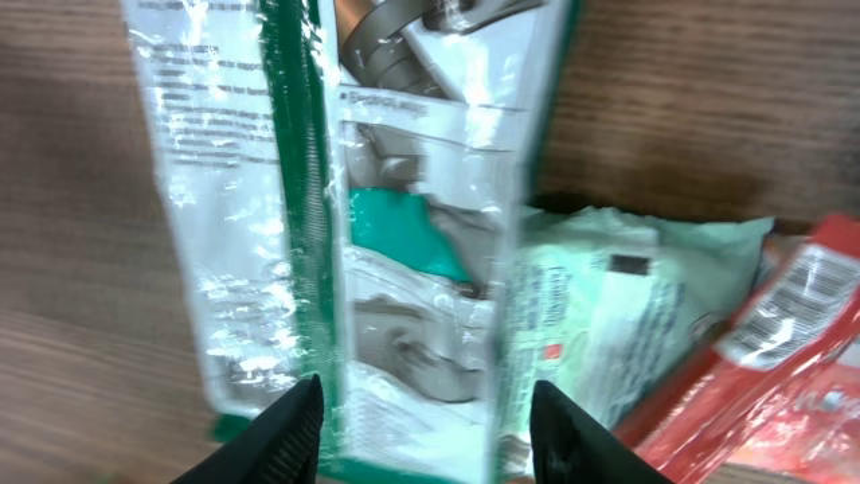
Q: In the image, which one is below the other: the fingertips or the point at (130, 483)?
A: the point at (130, 483)
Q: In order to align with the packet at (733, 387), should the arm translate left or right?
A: right
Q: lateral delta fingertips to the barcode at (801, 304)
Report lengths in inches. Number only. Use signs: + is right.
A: 3.3
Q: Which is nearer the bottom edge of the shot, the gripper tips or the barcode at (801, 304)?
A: the gripper tips
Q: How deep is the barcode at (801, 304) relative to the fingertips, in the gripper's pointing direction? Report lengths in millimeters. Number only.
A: 11
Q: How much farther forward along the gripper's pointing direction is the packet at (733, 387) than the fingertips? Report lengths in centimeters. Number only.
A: 1.3
